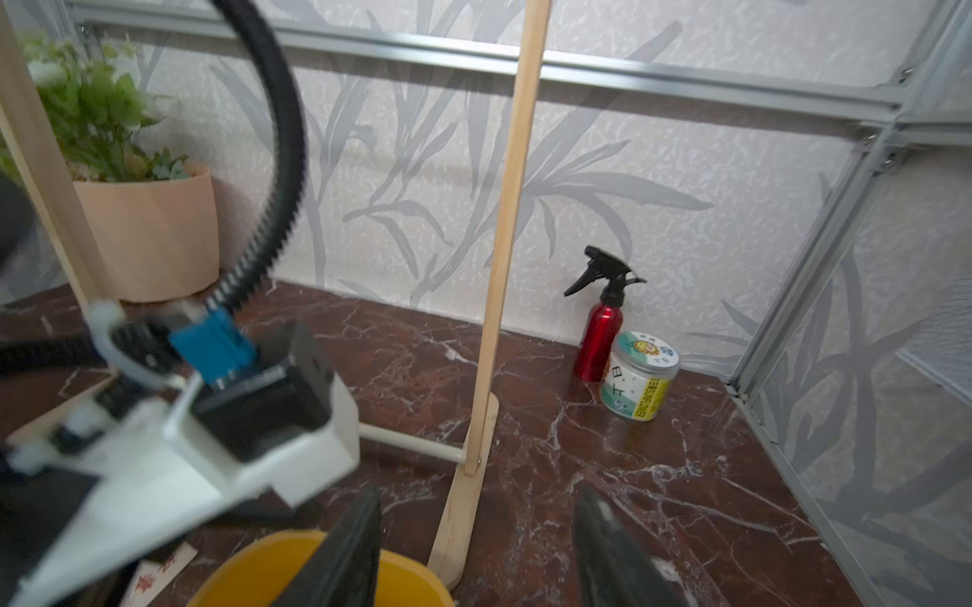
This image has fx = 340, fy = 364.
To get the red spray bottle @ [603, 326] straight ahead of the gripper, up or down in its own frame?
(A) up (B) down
(B)
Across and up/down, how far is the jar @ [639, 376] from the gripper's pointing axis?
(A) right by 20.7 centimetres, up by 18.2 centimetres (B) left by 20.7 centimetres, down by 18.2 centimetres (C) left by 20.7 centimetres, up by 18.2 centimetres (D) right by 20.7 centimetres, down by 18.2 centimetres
(D)
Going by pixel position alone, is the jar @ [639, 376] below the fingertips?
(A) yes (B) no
(B)
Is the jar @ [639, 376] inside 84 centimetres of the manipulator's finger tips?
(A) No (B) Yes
(B)
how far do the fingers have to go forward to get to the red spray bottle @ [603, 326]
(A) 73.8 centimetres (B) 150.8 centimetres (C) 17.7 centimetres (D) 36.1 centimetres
(D)
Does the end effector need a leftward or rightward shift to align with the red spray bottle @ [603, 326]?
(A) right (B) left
(A)
